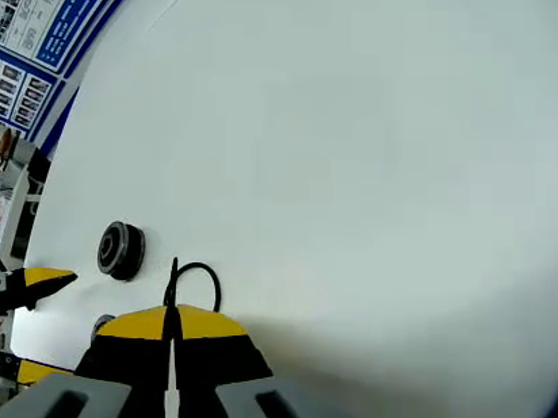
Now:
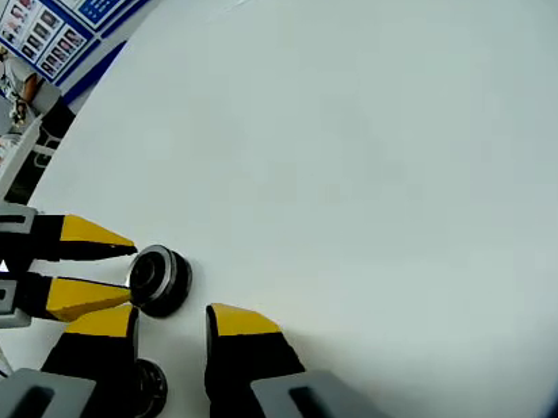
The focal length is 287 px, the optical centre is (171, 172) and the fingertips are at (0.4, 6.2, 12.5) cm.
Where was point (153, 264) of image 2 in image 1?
[111, 237]
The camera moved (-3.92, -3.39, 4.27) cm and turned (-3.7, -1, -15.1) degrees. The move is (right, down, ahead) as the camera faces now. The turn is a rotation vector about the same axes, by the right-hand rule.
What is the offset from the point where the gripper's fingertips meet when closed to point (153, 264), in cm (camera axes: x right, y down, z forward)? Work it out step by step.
Same point in image 1: (111, 237)
Lens distortion: small
Without the rotation = (111, 237) rotated by (3.7, 1, 15.1) degrees = (105, 201)
Disparity in y = 201 - 264 = -63 px
Pixels from centre = 201 - 172 = 29 px
Depth = (focal length * move down - pixels from centre * move ahead) / disparity = (287 * (-3.39) - 29 * 4.27) / (-63) = (-972.93 - 123.83) / (-63) = -1096.76 / (-63) = 17.4 cm
Right of the camera ~ -1.2 cm
Down from the camera ~ 5.9 cm
From the fingertips = (right, down, depth) - fingertips = (-1.2, 5.9, 17.4) - (0.4, 6.2, 12.5) = (-1.6, -0.3, 4.9) cm
Would closing now pinch that exact spot? no
